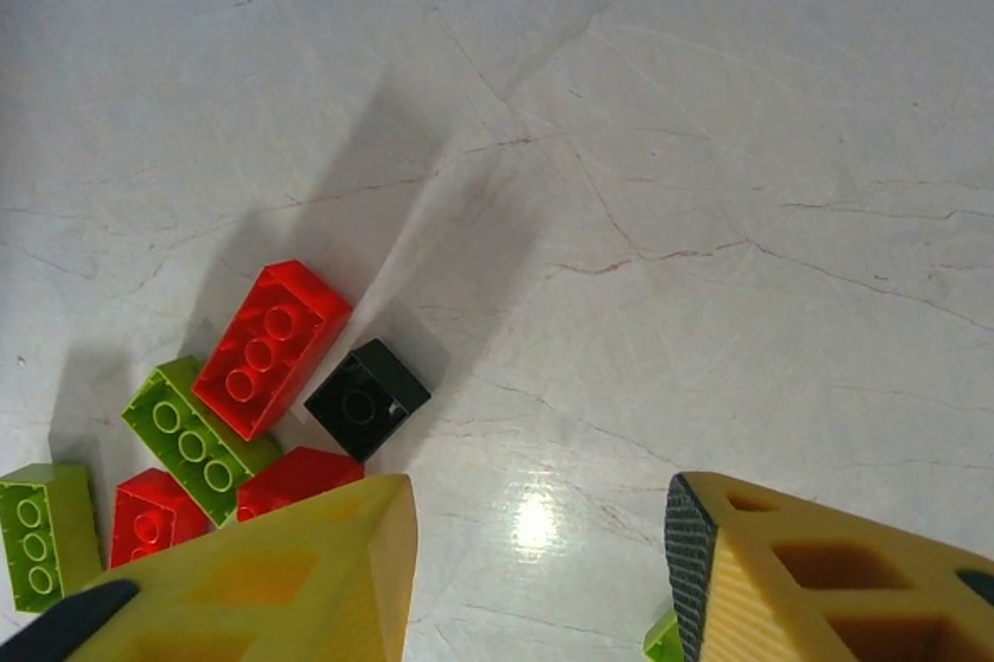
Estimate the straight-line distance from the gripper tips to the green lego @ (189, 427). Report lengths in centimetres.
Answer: 22.5 centimetres.
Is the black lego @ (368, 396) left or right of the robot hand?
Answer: Left.
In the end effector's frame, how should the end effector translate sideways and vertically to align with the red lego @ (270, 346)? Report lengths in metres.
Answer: Left by 0.100 metres / down by 0.066 metres.
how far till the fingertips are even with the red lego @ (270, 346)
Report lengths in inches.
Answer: 5.5 inches.
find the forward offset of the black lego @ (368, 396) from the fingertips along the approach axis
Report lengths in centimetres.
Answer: 12.5 centimetres.
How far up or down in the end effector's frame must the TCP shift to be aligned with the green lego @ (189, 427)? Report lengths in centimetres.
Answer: Down by 10.6 centimetres.
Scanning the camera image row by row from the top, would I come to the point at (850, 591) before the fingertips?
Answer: No.
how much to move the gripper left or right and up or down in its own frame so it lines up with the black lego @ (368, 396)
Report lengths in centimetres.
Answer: Left by 6.1 centimetres / down by 7.8 centimetres.
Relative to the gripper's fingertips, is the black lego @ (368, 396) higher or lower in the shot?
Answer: Higher.
